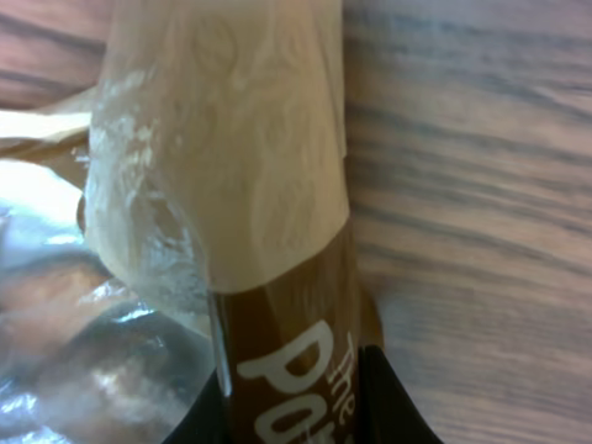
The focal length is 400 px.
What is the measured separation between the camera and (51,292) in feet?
0.348

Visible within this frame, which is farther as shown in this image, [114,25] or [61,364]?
[61,364]

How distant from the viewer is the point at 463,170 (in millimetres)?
92

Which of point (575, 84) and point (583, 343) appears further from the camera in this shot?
point (583, 343)

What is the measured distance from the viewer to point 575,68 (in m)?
0.083

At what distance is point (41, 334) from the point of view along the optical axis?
11.0 centimetres

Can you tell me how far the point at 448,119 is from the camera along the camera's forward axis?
0.088 m

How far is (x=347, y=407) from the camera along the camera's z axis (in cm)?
6.7

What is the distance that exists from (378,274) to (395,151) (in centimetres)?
3.2

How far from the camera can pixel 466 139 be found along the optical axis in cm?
9.0

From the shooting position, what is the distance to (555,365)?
11.1 cm

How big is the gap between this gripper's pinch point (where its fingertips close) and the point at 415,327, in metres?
0.032

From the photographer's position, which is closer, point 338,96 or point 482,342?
point 338,96

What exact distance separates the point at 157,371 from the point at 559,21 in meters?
0.129

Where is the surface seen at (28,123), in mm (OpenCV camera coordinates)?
(-59, -22, 91)

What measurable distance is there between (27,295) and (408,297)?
10.0cm

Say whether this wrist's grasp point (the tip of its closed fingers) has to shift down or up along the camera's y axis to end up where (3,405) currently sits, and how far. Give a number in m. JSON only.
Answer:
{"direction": "down", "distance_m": 0.019}

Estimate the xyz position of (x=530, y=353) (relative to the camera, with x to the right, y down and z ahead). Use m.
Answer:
(0.067, 0.037, 0.110)

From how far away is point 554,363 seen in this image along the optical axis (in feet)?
0.364

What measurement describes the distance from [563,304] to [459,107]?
61 mm

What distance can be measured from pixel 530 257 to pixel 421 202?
0.108 ft

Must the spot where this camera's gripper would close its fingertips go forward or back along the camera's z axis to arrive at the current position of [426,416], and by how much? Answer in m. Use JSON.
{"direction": "forward", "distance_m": 0.025}

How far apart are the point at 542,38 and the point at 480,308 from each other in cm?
6.7

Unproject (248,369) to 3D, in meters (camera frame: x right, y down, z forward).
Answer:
(-0.007, 0.022, 0.059)

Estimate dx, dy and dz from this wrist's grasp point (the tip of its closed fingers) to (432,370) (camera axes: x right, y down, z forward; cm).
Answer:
(3.6, 0.8, 1.8)
